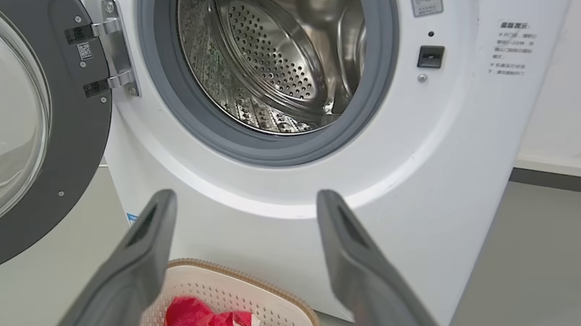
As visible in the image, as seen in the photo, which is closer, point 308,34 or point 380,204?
point 380,204

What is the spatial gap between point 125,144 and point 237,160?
20.6 cm

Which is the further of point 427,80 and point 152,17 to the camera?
point 152,17

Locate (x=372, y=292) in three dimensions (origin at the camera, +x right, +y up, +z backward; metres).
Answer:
(0.017, -0.028, -0.079)

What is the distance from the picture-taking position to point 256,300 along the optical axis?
56.1 centimetres

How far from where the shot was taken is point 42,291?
0.698m

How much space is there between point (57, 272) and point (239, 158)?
0.565 meters

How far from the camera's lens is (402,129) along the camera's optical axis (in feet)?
1.426

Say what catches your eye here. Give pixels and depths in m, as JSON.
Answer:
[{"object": "basket", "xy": [221, 288], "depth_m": 0.580}]

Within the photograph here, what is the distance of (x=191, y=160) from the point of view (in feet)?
1.863

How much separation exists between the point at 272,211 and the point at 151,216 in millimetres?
463

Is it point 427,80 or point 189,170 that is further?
point 189,170

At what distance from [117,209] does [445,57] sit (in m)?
0.871

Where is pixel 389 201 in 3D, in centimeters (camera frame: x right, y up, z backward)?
(12.2, -4.9, -46.8)

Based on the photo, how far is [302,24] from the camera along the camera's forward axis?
30.88 inches

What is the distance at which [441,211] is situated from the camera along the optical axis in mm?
453

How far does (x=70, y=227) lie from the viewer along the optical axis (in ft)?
2.853

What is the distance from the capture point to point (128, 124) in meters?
0.560
